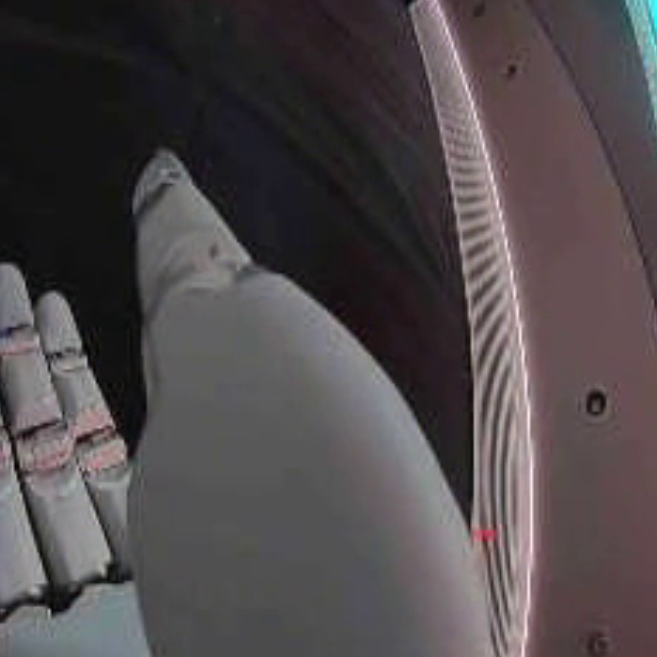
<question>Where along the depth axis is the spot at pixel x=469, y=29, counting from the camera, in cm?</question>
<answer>It's about 209.9 cm away.</answer>
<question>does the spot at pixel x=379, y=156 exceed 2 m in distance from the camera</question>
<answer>no</answer>
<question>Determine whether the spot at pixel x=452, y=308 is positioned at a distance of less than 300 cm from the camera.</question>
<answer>yes</answer>
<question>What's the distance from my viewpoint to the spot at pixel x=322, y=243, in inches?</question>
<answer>It's roughly 42.6 in from the lens.</answer>
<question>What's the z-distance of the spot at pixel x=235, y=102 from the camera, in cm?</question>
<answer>I'd estimate 94.7 cm.</answer>
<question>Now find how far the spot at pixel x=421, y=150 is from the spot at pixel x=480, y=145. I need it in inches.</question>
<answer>approx 16.2 in</answer>
